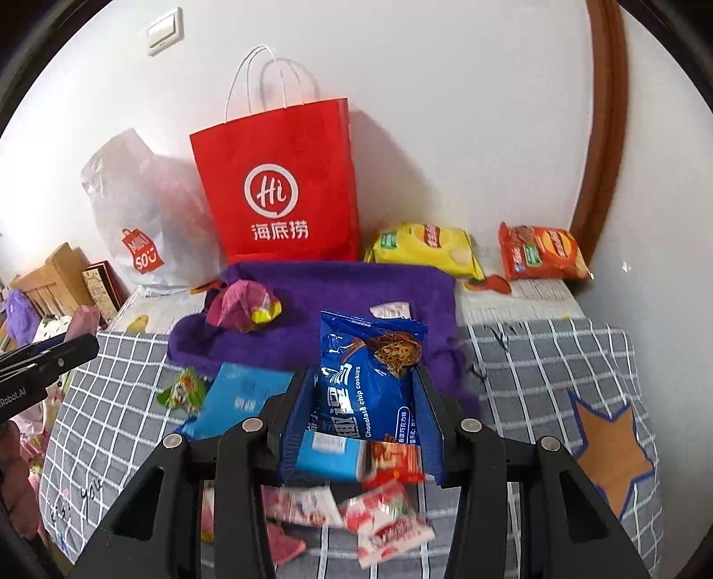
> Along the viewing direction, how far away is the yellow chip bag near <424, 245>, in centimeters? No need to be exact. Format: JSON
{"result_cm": 42}
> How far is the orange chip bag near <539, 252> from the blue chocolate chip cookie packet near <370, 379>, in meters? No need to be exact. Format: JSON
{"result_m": 0.45}
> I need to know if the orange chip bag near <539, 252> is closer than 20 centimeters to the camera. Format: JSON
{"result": false}
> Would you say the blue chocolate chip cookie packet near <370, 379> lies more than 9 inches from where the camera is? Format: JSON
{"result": false}
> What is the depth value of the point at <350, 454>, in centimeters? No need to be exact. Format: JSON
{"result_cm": 18}
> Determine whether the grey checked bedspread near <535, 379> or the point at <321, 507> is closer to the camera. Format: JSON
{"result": "point at <321, 507>"}
